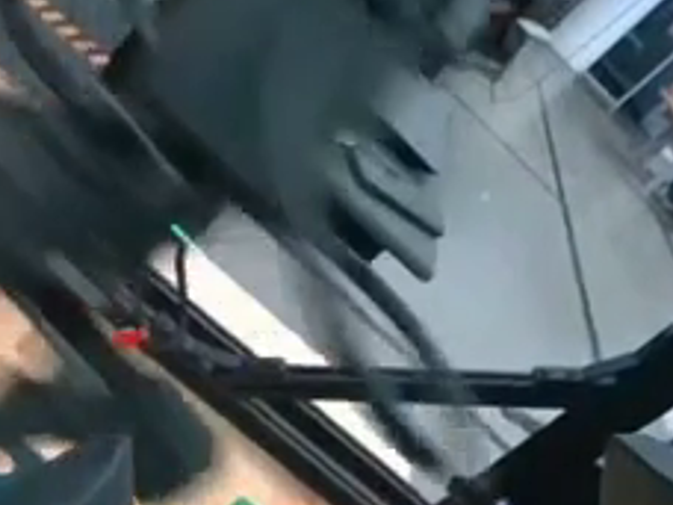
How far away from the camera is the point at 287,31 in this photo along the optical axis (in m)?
0.260

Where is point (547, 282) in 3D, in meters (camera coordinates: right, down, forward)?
(0.939, 0.138, 4.355)

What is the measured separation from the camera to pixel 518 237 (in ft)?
14.671

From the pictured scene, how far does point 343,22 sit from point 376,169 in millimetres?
917

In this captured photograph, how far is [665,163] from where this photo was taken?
207.23 inches

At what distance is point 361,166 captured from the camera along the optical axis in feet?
3.772

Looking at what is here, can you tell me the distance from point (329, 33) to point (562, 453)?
54.1 centimetres

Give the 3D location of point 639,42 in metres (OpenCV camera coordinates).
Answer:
(1.561, -1.081, 5.116)

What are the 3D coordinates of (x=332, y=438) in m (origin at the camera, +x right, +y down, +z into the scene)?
(-0.005, 0.160, 0.814)

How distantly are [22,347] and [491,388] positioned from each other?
0.339 metres

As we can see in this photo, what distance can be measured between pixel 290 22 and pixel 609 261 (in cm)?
485.4

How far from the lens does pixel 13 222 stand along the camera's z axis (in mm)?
251

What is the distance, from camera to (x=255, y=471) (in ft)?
2.414

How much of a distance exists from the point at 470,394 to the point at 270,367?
0.155 metres

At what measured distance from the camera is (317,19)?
26.3 cm

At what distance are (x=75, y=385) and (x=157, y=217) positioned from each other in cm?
5.7

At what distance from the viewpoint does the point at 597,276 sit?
466.2cm

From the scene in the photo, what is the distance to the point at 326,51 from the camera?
10.44 inches
